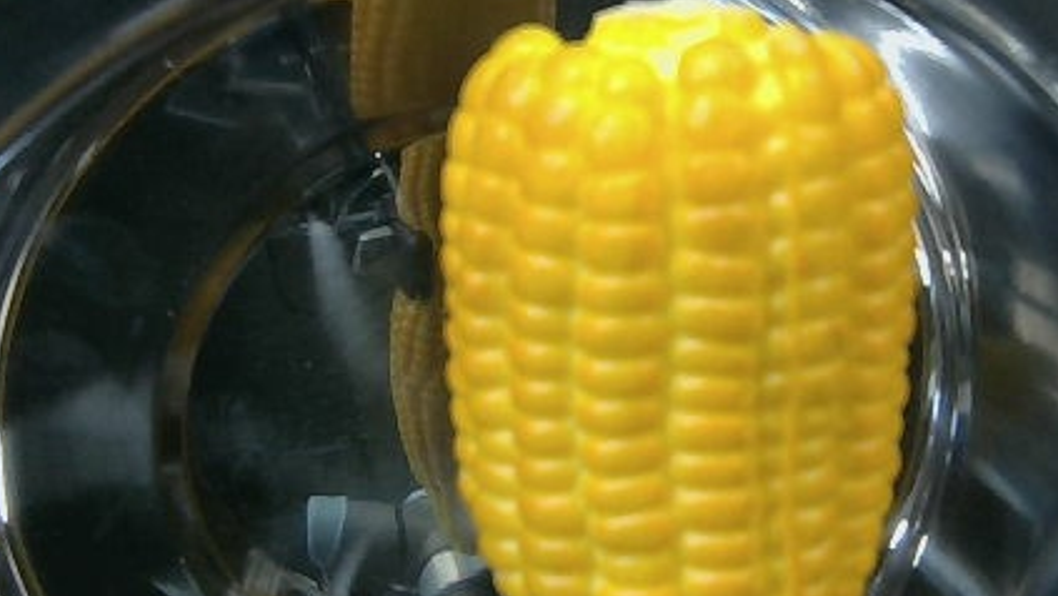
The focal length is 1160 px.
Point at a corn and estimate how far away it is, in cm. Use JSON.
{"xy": [676, 219], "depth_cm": 11.1}
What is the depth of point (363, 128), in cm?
21.8
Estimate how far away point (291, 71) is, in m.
0.199
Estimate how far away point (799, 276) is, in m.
0.115
